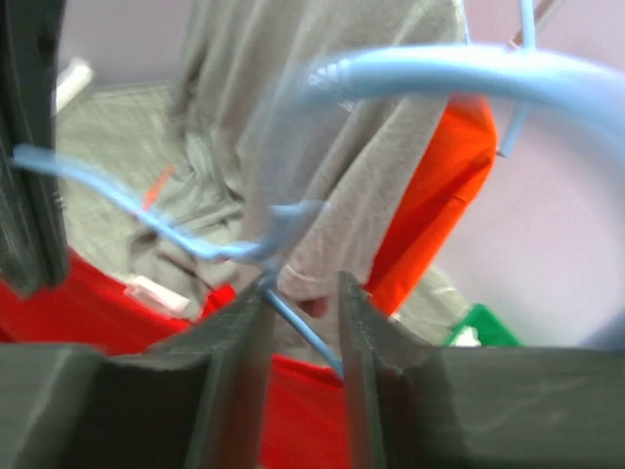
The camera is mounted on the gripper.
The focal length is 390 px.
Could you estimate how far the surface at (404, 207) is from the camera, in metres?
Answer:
0.389 metres
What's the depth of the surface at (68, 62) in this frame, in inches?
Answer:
25.3 inches
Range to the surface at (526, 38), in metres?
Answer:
0.418 metres
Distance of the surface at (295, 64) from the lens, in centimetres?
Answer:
37.1 centimetres
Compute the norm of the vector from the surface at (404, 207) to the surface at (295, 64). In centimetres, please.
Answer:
17.7 centimetres
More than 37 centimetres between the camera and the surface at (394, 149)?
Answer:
no
